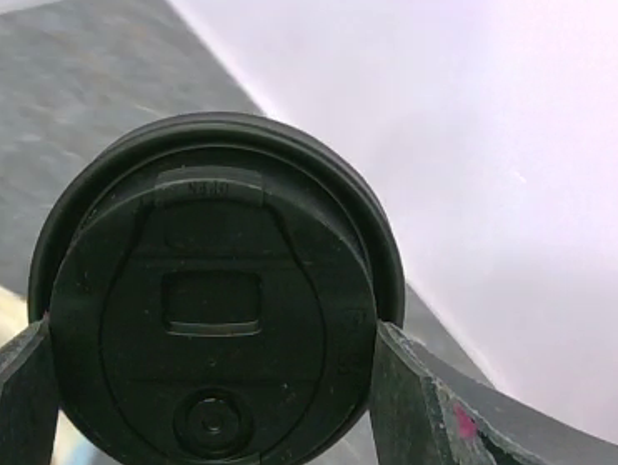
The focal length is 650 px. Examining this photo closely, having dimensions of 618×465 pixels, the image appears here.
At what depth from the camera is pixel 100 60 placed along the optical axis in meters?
0.795

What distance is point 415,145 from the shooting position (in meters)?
0.739

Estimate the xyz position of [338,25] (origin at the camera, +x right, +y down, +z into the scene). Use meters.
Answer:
(0.032, -0.232, 0.747)

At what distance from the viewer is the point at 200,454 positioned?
147mm

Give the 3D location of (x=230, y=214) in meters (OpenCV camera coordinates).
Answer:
(-0.016, -0.004, 0.129)

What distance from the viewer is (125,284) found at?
0.131 metres

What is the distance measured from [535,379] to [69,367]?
0.694 m

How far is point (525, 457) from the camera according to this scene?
0.249 ft

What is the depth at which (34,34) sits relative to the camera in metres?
0.774

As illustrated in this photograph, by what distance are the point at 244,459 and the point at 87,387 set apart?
1.57 inches

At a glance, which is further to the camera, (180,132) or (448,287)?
(448,287)

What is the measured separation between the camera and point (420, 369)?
111 millimetres

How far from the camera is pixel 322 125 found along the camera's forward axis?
82.1 cm

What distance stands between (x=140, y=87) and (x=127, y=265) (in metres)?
0.716

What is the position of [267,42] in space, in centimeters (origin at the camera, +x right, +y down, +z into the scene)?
(-5.4, -24.0, 82.9)

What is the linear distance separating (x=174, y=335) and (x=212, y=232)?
25 millimetres

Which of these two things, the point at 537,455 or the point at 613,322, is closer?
the point at 537,455

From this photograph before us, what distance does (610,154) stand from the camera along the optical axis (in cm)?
60.8

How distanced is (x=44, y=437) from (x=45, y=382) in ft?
0.034

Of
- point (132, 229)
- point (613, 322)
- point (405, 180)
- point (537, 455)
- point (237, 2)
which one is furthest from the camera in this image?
point (237, 2)

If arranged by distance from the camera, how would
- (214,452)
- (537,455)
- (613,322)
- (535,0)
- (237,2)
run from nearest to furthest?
(537,455) → (214,452) → (535,0) → (613,322) → (237,2)

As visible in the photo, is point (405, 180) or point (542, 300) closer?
point (542, 300)
